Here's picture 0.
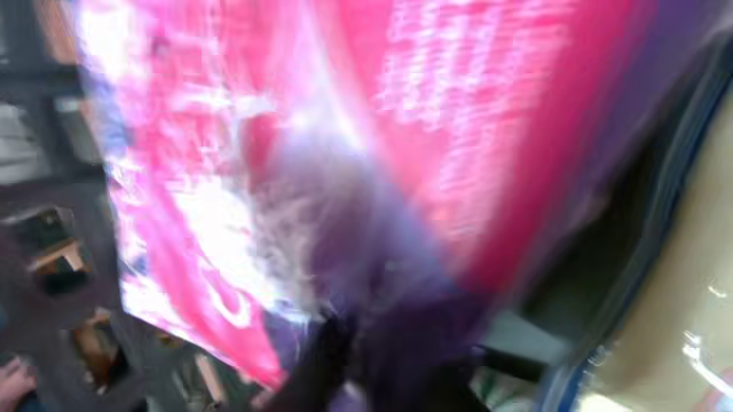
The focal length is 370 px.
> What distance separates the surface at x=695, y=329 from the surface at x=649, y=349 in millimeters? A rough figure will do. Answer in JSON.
{"value_mm": 13}
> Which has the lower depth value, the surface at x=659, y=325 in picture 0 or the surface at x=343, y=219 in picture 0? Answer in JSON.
{"value": "surface at x=343, y=219 in picture 0"}
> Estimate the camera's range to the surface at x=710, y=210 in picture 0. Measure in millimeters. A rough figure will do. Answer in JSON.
{"value_mm": 92}
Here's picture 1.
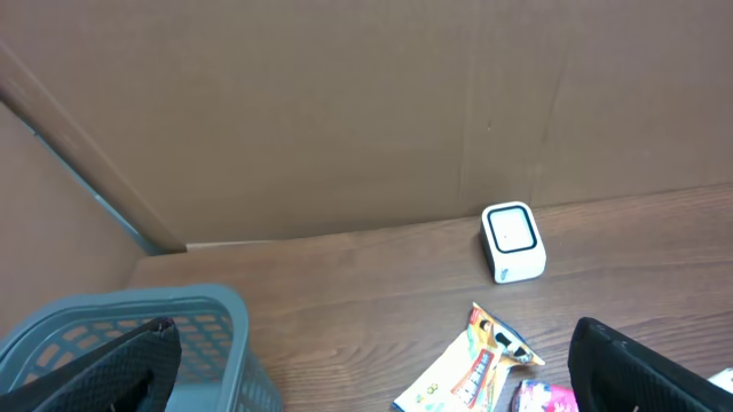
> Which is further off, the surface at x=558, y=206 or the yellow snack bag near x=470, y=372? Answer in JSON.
{"value": "surface at x=558, y=206"}
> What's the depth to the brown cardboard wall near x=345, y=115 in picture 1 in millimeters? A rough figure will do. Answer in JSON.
{"value_mm": 611}
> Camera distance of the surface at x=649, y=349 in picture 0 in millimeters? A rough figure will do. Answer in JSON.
{"value_mm": 109}
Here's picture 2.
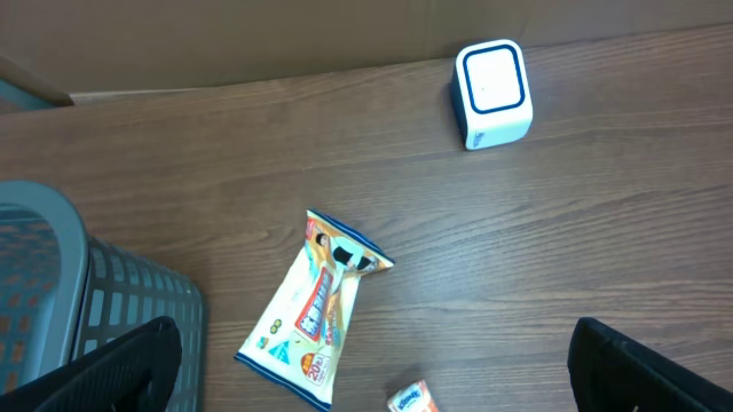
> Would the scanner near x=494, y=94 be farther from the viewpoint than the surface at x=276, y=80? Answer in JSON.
{"value": false}
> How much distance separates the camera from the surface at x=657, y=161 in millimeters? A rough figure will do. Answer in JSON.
{"value_mm": 521}
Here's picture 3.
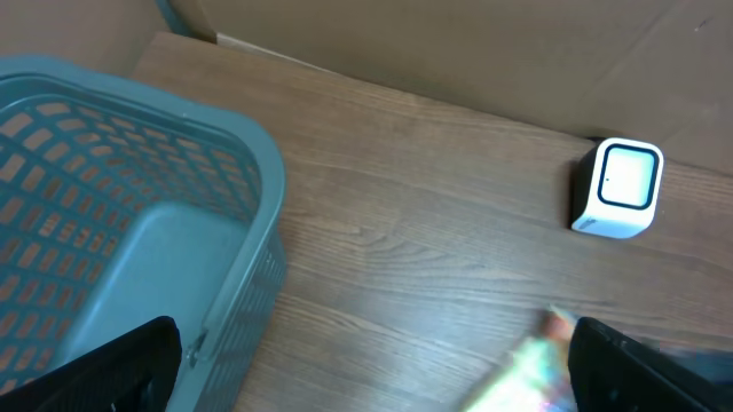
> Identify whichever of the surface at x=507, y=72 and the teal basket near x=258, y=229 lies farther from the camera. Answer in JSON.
{"value": "surface at x=507, y=72"}
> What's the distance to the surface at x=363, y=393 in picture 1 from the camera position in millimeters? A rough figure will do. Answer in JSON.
{"value_mm": 597}
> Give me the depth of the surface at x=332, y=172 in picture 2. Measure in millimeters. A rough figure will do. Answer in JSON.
{"value_mm": 558}
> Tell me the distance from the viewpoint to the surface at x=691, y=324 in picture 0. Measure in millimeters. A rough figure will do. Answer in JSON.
{"value_mm": 104}
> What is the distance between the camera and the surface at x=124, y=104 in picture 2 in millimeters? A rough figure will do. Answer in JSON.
{"value_mm": 628}
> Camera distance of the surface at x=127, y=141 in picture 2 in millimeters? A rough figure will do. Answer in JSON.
{"value_mm": 606}
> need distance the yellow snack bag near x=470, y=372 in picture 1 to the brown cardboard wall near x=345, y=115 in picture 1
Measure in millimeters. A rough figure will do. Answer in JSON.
{"value_mm": 445}
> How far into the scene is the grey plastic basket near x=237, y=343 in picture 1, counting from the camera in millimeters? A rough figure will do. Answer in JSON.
{"value_mm": 381}
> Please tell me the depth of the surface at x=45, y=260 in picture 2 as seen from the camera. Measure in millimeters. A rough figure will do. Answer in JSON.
{"value_mm": 410}
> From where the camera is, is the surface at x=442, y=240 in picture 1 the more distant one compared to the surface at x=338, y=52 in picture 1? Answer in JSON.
{"value": true}
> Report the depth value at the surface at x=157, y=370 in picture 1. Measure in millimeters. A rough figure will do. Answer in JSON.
{"value_mm": 86}
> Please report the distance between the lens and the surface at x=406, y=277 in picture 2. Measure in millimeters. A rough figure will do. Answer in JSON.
{"value_mm": 505}
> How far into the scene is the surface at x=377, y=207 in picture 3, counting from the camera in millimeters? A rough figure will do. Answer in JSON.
{"value_mm": 570}
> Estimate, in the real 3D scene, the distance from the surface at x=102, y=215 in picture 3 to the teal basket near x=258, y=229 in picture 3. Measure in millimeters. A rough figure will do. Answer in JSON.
{"value_mm": 329}
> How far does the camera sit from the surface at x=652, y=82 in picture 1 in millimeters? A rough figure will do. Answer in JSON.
{"value_mm": 569}
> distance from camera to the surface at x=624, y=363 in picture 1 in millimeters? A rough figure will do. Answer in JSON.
{"value_mm": 70}
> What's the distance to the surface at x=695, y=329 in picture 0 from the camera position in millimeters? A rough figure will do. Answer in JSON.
{"value_mm": 104}
